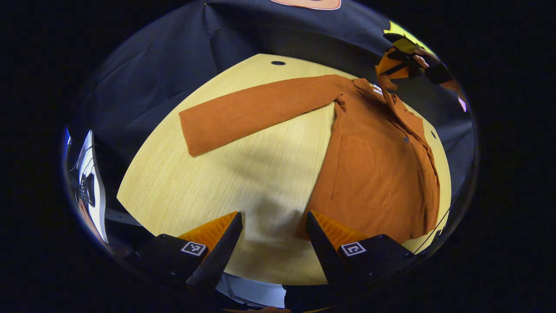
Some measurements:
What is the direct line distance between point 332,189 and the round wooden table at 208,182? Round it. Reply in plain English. They're about 0.18 m apart.
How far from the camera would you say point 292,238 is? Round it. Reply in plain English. Depth: 0.15 m.
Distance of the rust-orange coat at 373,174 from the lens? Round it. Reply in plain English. Its depth is about 0.20 m.
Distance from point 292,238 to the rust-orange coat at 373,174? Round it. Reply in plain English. The distance is about 0.18 m.
